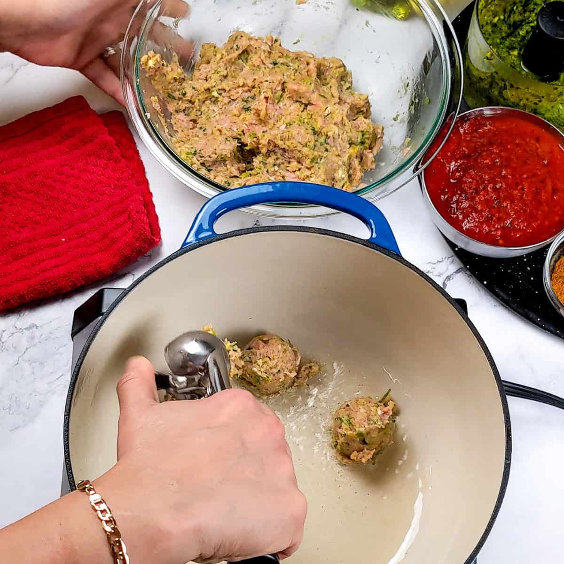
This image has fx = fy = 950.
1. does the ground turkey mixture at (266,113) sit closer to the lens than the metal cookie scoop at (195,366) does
no
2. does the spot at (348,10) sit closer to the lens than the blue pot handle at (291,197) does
no
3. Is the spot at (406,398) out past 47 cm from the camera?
yes
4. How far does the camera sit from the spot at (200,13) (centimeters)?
Somewhere near 73.4 cm.
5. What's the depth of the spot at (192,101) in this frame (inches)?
It's 28.2 in away.
